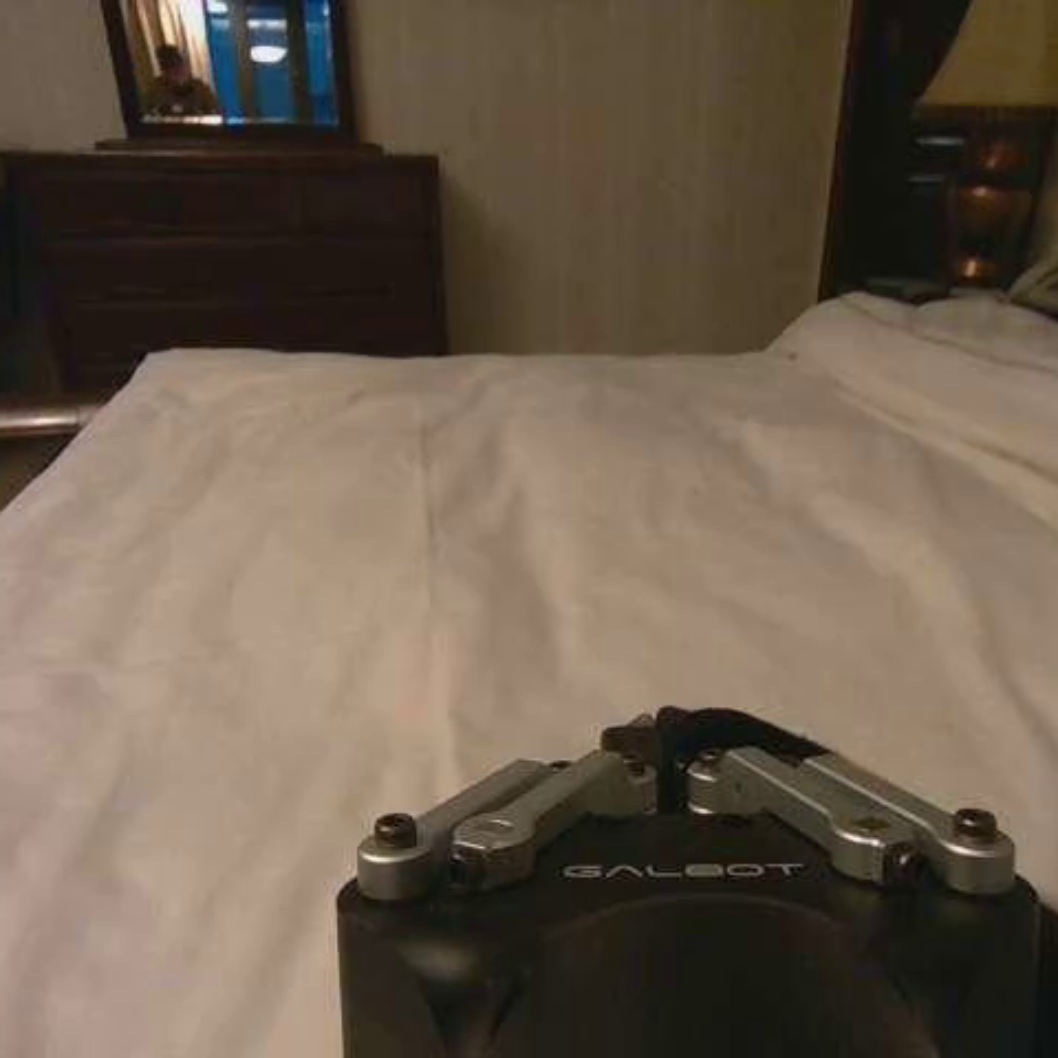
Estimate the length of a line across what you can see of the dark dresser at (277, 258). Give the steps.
Real span ≈ 114.1 cm
Opposite edges: (24, 272), (440, 250)
Span in pixels = sqrt((440 - 24)^2 + (272 - 250)^2) = 417 px
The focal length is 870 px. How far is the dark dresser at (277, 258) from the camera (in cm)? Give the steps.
Distance from the camera = focal length * real span / span in pixels = 870 * 114.1 / 417 = 238.1 cm
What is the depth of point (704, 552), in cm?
74.5
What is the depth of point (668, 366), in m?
1.39
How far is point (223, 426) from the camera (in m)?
1.03
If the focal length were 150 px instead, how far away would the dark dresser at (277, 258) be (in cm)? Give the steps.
Distance from the camera = focal length * real span / span in pixels = 150 * 114.1 / 417 = 41.0 cm
